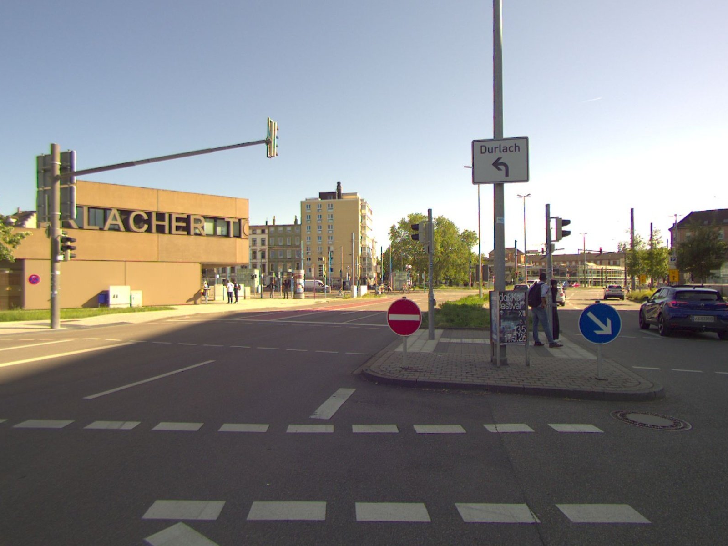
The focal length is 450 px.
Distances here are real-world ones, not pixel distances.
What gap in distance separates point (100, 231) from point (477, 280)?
3090 cm

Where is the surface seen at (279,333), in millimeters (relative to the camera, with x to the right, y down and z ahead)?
(-2366, 1628, 12411)

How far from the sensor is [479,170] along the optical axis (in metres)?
7.95

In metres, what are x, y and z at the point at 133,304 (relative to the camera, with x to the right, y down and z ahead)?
(-12.02, 1.56, 22.92)

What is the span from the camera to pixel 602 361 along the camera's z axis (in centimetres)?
835

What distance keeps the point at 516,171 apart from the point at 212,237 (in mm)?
27366

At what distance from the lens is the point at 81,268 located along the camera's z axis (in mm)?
26656

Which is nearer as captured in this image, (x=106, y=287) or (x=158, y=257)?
(x=106, y=287)

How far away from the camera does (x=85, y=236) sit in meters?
26.7

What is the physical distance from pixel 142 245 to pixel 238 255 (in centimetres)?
661

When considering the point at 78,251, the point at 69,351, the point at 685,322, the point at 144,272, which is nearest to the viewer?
the point at 69,351

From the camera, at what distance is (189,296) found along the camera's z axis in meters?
30.6

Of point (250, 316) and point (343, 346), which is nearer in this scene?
point (343, 346)

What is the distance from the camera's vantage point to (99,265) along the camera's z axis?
1073 inches

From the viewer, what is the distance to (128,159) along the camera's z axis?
47.9 feet

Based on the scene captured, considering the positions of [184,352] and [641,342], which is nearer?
[184,352]

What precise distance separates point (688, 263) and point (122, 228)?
118 ft

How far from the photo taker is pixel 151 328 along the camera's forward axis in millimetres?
12890

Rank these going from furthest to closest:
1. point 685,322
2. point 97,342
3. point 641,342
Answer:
point 685,322 → point 641,342 → point 97,342

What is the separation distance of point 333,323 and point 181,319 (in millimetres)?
6027

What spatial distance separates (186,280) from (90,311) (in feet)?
35.4

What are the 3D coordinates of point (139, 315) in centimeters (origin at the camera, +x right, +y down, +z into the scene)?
(-952, 174, 1863)

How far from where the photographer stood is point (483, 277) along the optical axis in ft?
145
